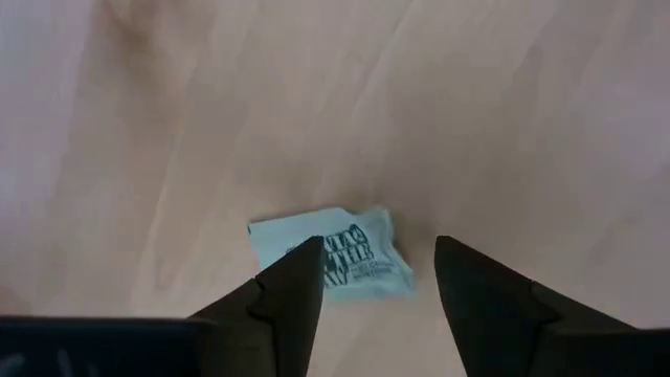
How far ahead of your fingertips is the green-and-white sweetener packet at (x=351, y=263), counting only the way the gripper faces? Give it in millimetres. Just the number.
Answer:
9
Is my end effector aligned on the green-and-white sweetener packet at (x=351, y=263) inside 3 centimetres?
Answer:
Yes
